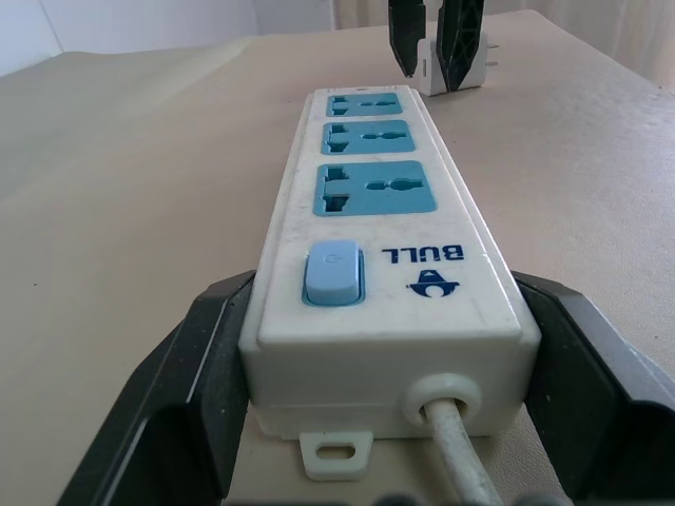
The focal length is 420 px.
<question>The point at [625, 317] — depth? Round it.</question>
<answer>Around 12 centimeters</answer>
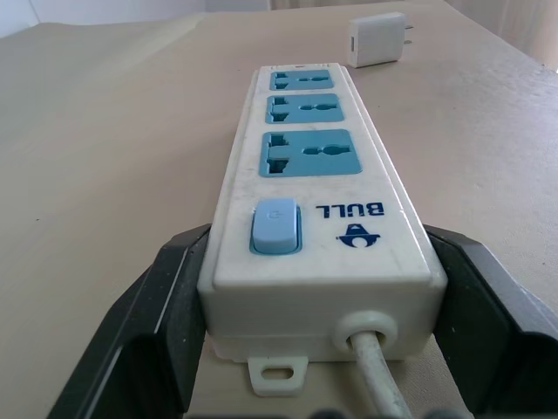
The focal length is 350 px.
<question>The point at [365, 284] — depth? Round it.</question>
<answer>Around 8 centimeters</answer>
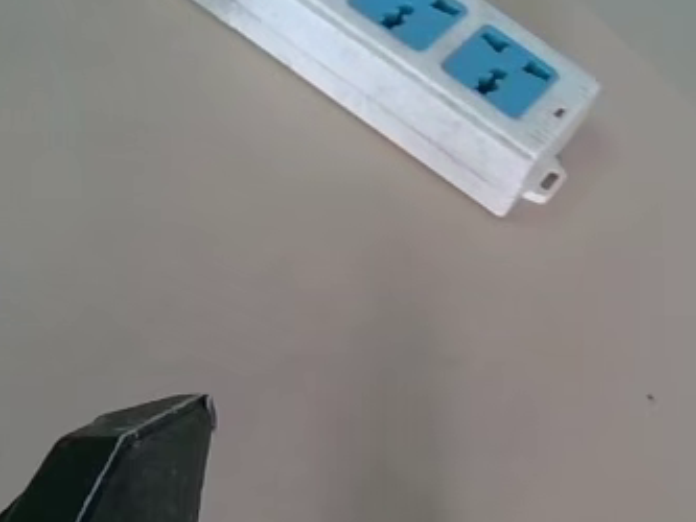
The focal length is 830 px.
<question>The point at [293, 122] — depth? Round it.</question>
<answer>Around 32 centimeters</answer>
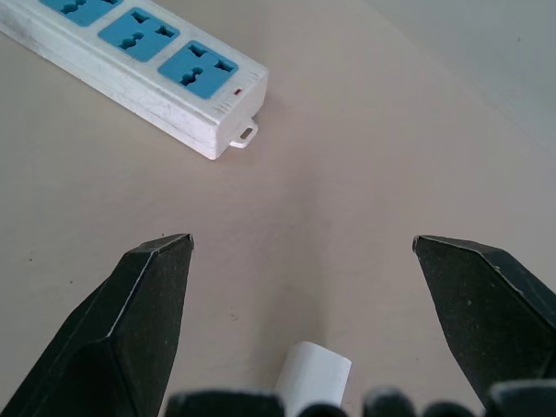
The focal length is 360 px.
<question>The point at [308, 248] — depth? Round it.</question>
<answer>Around 22 centimeters</answer>
